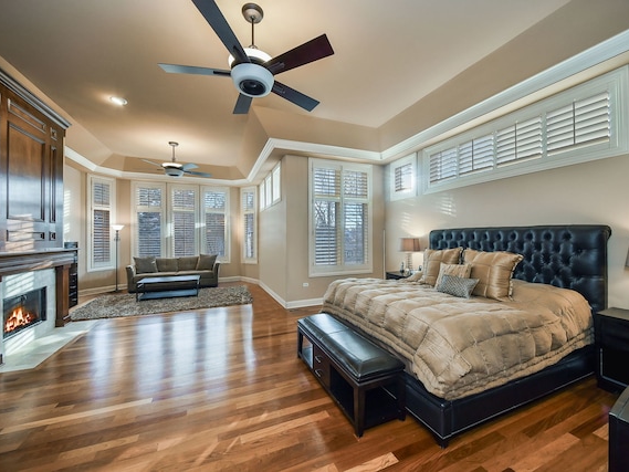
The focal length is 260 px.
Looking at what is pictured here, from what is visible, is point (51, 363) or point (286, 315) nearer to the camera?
point (51, 363)

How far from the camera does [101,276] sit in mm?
6386

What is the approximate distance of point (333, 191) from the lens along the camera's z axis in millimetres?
5225

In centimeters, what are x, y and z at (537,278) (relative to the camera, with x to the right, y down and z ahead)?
(258, 49, 304)

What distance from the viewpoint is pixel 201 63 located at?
3.10 m

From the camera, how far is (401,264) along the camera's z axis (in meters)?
4.97

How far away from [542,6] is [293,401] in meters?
4.28

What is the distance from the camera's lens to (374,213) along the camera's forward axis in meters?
5.57

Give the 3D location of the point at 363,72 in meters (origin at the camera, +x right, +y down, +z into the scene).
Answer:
(0.63, -2.14, 3.37)

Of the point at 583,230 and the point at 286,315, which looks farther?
the point at 286,315

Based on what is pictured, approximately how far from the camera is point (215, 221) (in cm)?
801

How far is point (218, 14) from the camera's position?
1762mm

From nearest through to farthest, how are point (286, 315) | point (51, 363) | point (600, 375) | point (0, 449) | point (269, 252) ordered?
1. point (0, 449)
2. point (600, 375)
3. point (51, 363)
4. point (286, 315)
5. point (269, 252)

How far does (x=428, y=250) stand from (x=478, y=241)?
654mm

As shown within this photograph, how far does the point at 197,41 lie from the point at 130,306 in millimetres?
4721

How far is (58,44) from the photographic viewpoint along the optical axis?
269 centimetres

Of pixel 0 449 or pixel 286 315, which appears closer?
pixel 0 449

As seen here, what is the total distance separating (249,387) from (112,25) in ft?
12.4

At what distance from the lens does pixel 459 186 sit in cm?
402

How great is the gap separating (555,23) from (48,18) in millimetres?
4919

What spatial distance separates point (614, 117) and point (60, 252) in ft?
22.4

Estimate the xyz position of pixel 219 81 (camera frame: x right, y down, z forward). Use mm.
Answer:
(-1280, -2075, 3394)

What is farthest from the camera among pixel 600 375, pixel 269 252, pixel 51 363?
pixel 269 252
